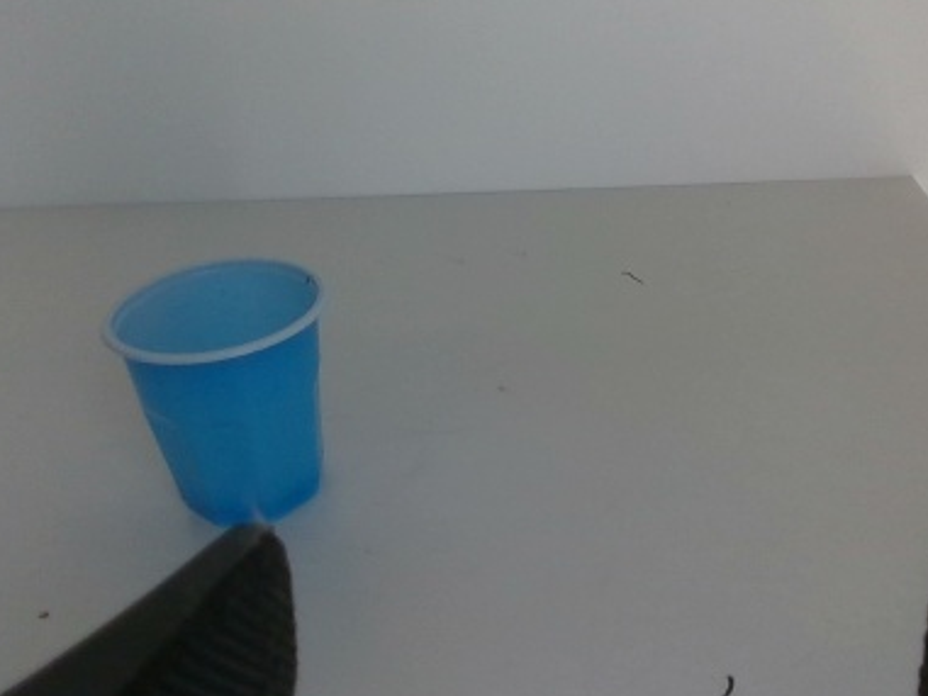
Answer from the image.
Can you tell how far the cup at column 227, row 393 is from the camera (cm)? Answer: around 35.0 cm
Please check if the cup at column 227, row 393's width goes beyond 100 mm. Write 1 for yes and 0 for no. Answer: 0
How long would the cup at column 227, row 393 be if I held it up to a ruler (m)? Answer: around 0.092 m
